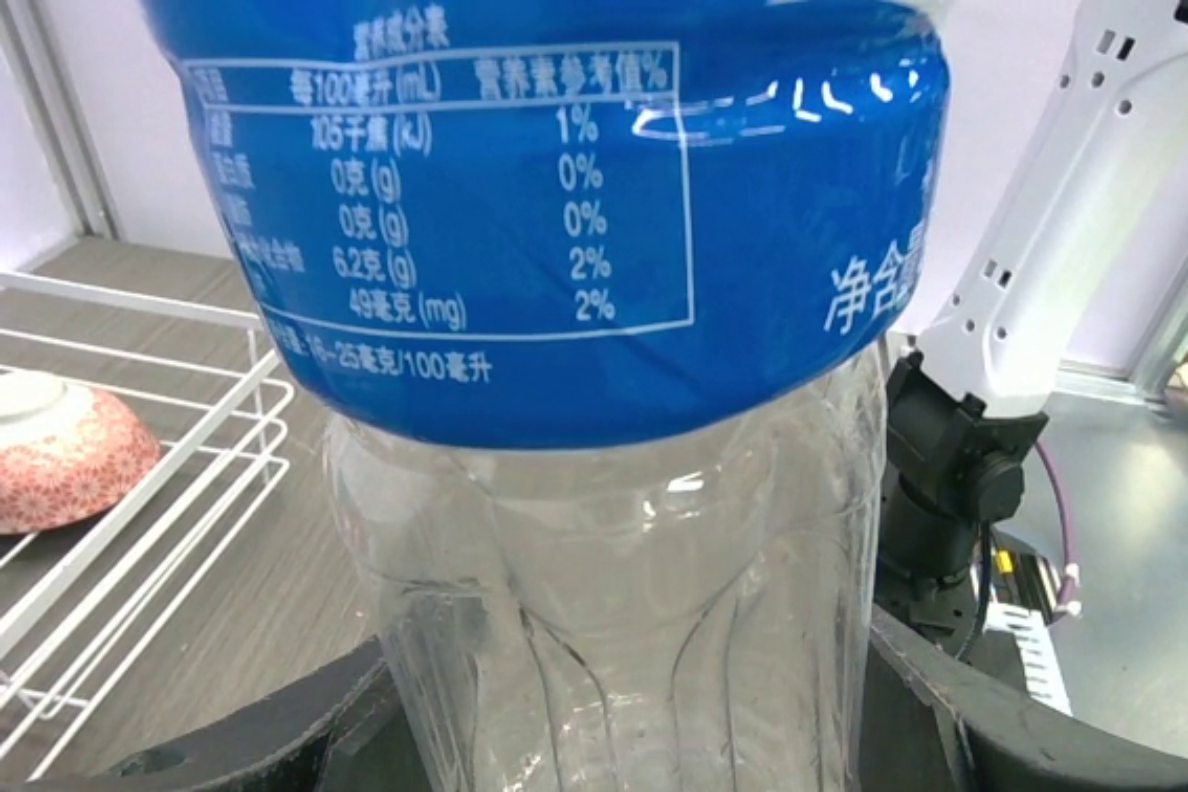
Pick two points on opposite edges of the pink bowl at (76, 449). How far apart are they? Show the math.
Actual size ≈ 8.0 cm
Opposite edges: (80, 386), (80, 518)
Size in the image = 518 − 386 = 132 px
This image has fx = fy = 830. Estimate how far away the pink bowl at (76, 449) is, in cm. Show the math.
Distance from the camera = focal length × actual size / size in the image = 830 × 8.0 / 132 = 50.3 cm
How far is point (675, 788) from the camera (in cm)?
9.9
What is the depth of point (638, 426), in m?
0.064
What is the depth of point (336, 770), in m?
0.081
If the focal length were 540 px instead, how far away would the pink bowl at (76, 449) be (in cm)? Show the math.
Distance from the camera = focal length × actual size / size in the image = 540 × 8.0 / 132 = 32.7 cm
